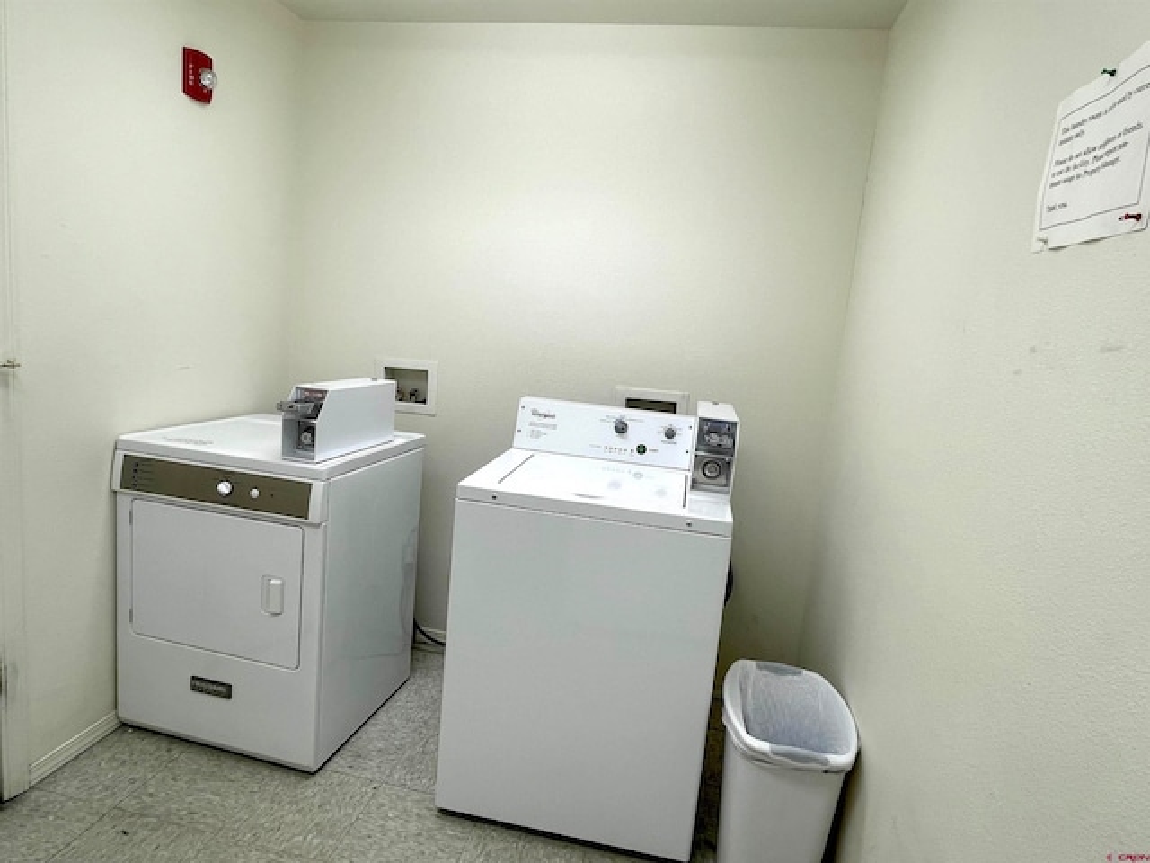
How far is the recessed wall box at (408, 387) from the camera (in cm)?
239.1
